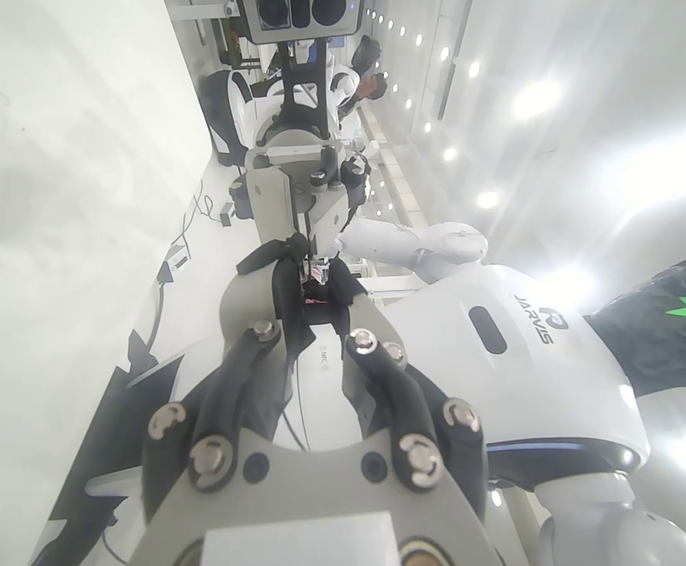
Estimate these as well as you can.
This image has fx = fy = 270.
[request] What is the depth value of the surface at column 454, row 115, in cm? A rough figure will do.
[reply] Approximately 474 cm.
[request] What's the as-the-crow-flies distance from the surface at column 454, row 115 to the surface at column 625, row 450, in cm? A rough figure will do.
[reply] roughly 558 cm
[request] Does the surface at column 461, row 77 or the surface at column 333, row 362 sit farther from the camera?
[reply] The surface at column 461, row 77, it's more distant.
[request] Estimate how far from the lens the surface at column 625, row 450 is. (in cm) A rough figure will do.
[reply] Maybe 34 cm.
